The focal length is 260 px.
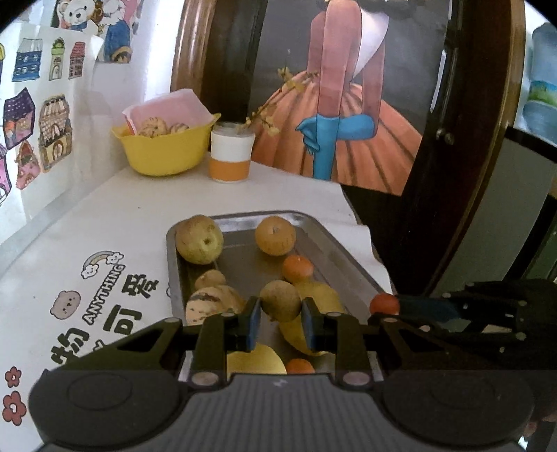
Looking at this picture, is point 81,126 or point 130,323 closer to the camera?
point 130,323

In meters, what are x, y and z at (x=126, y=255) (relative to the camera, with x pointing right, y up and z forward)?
(-0.180, -0.017, 0.264)

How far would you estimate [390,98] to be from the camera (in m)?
0.691

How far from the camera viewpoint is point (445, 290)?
0.749 metres

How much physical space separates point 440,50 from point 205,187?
2.914ft

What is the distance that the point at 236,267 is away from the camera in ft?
0.932

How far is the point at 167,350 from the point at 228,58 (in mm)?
815

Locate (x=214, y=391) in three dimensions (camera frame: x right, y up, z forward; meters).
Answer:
(-0.015, -0.036, 0.052)

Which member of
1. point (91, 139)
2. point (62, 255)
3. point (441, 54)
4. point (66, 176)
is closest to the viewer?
point (62, 255)

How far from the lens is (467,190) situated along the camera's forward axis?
0.674m

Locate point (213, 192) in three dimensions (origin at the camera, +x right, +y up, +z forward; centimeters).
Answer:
(-11.7, 8.5, 43.8)

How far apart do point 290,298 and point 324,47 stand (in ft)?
2.542

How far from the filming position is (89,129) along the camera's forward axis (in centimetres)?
32.5

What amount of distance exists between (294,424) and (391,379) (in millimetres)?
26

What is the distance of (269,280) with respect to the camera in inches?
10.80

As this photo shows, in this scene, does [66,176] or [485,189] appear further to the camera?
[485,189]

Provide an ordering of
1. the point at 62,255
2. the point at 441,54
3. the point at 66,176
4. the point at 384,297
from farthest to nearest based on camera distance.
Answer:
the point at 441,54
the point at 66,176
the point at 62,255
the point at 384,297

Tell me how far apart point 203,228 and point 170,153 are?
0.790 ft

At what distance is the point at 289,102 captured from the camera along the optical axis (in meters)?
0.710

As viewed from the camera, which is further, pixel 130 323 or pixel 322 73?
pixel 322 73

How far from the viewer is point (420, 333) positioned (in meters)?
0.079

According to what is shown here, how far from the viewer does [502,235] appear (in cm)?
52.9

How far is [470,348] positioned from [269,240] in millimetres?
230
